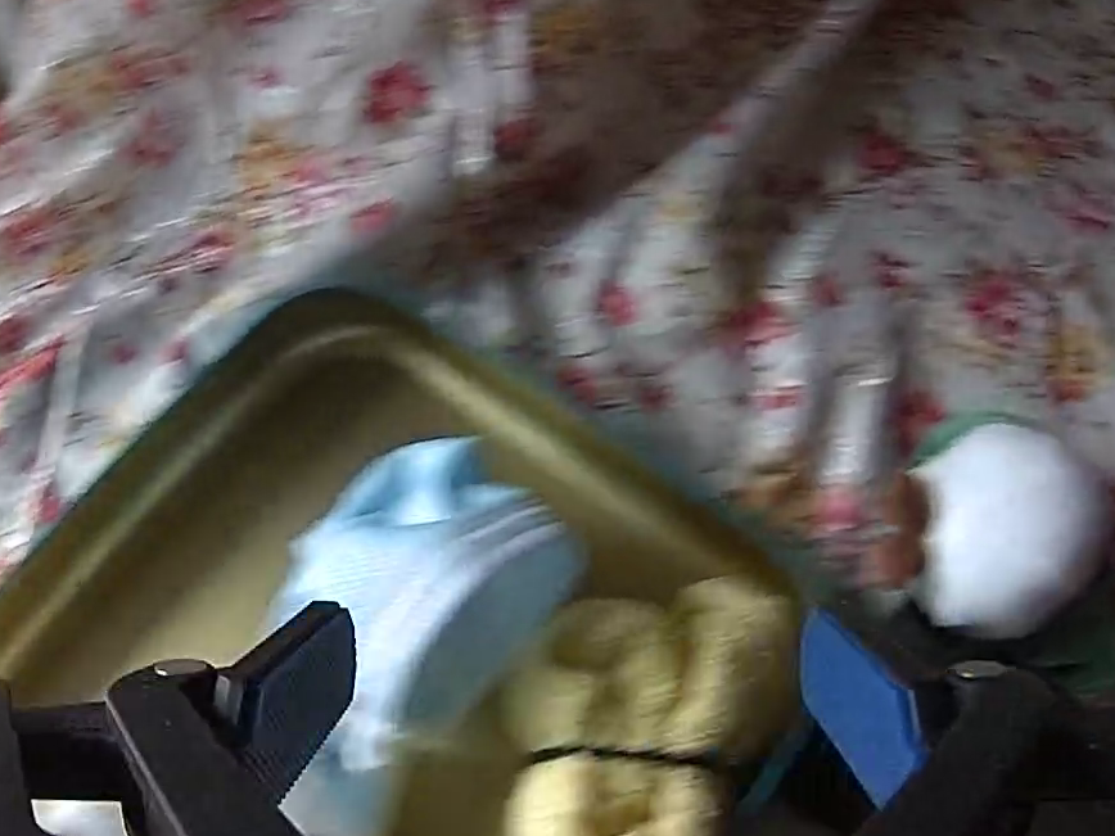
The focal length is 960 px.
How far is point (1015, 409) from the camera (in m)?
0.293
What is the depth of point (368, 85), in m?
0.319
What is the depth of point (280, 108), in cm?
33.2
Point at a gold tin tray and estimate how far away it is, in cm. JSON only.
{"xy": [171, 559], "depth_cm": 27.9}
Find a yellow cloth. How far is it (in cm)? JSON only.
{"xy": [699, 681], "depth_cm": 22.3}
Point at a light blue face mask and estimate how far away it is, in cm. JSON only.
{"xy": [448, 565], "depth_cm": 21.2}
